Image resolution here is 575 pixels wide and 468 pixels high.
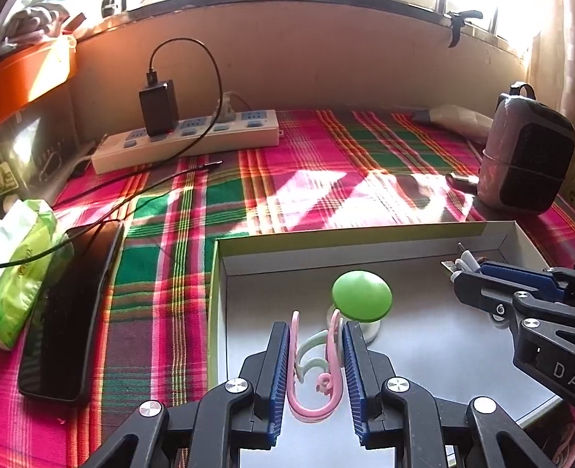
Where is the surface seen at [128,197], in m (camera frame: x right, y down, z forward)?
(-0.171, -0.042, 0.272)

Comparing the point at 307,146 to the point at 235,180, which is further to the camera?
the point at 307,146

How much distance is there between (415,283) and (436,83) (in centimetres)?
45.7

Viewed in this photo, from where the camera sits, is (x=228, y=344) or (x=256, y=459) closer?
(x=256, y=459)

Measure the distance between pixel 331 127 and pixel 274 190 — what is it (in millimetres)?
190

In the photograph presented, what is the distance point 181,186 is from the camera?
0.282 m

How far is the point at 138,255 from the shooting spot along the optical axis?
0.210 meters

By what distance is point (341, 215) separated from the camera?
0.242 metres

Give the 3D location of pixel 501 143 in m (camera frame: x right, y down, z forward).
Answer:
(0.204, -0.095, 0.212)

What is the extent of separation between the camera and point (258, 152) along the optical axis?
328 millimetres

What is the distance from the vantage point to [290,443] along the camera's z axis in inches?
4.49

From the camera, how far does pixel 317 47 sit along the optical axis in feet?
1.313

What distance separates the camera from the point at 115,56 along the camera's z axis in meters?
0.345

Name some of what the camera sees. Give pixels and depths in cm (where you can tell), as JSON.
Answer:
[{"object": "pink clip", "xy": [313, 388]}, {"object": "open white box", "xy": [492, 239], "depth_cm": 19.8}, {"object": "phone", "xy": [69, 318]}, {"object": "small heater", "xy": [529, 160], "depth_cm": 20.3}, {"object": "power strip", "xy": [186, 141], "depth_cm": 32.1}, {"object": "plaid cloth", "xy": [316, 174], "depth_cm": 28.4}]

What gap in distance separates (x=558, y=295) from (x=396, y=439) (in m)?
0.118

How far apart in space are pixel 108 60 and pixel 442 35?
0.583 m

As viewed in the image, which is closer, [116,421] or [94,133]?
[116,421]

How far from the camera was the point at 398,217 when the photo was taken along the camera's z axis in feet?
0.794
